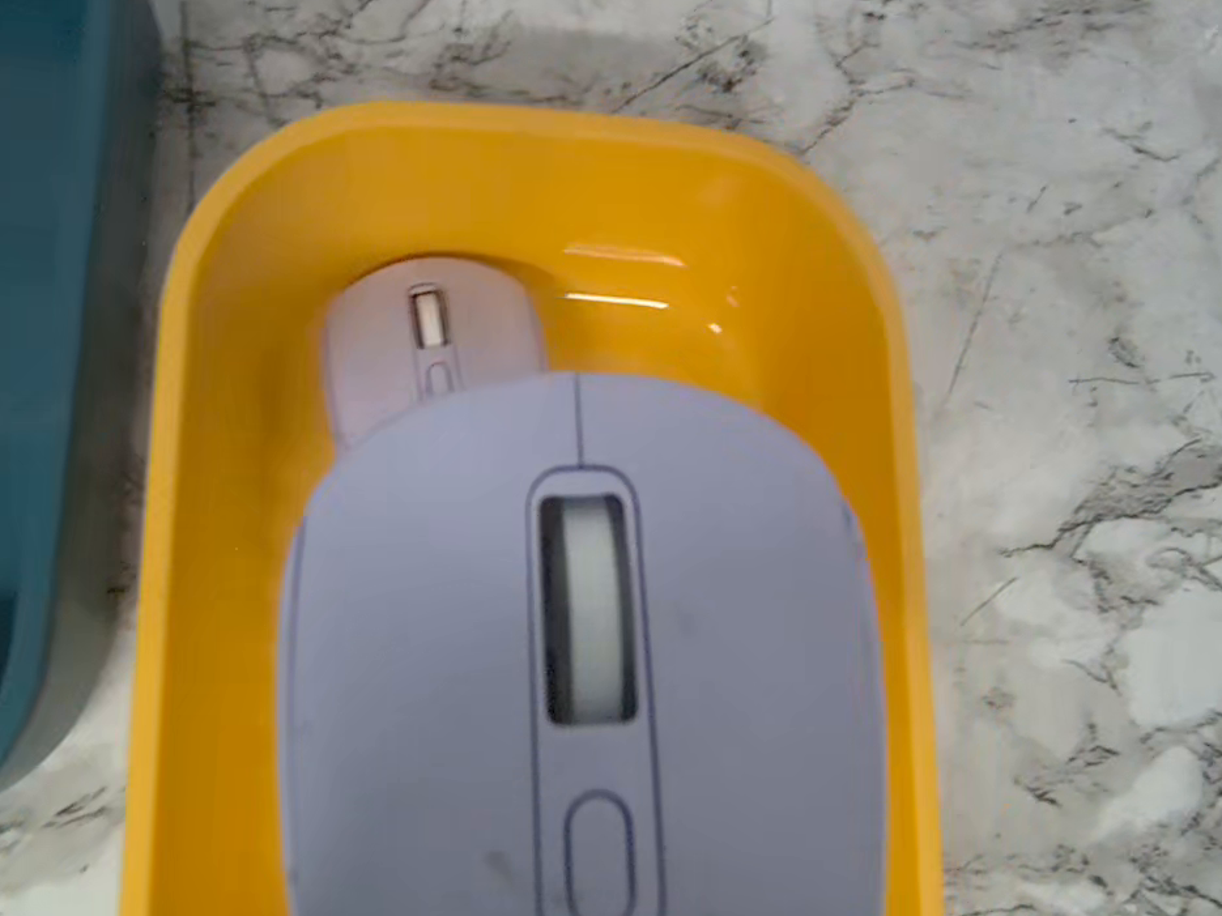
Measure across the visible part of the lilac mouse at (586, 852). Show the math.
Real size ≈ 5.1 cm
Edges: (285, 852), (884, 852)
Size in pixels = 884 - 285 = 599 px
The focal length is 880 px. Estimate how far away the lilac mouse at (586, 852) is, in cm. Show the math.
Distance = focal length · real size / size in pixels = 880 · 5.1 / 599 = 7.5 cm
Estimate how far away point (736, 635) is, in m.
0.075
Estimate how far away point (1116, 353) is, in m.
0.291
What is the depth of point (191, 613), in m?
0.179
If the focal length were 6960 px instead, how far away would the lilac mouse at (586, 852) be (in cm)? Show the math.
Distance = focal length · real size / size in pixels = 6960 · 5.1 / 599 = 59.3 cm
